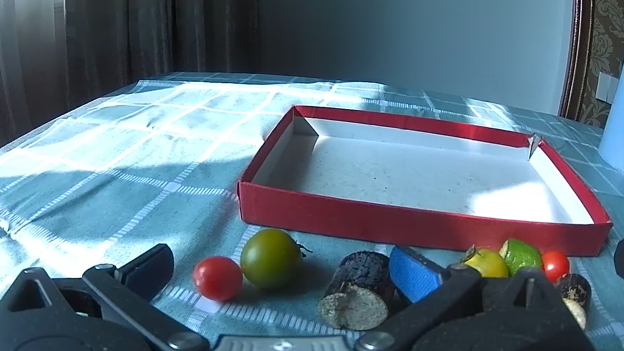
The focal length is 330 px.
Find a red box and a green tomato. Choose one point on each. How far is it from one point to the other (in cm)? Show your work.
Red box: pixel (358, 175), depth ≈ 30.0 cm
Green tomato: pixel (270, 260), depth ≈ 17.3 cm
Difference across the image ≈ 8.8 cm
Depth difference = 30.0 - 17.3 = 12.7 cm
Distance = √(difference across the image² + depth difference²) = √(8.8² + 12.7²) = 15.5 cm
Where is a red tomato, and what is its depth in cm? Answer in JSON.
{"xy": [216, 276], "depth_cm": 16.5}
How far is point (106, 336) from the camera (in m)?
0.056
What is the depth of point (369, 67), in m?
1.176
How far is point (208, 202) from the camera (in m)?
0.257
